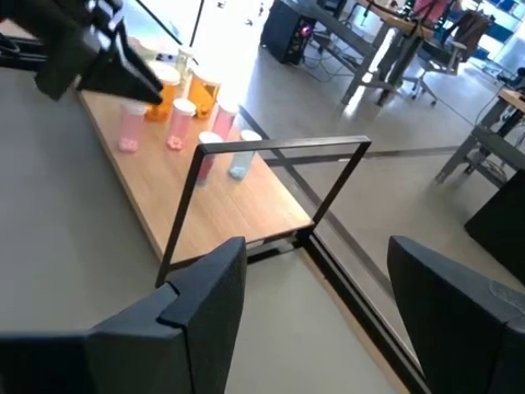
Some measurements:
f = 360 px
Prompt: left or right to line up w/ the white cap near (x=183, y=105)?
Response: Hmm, left.

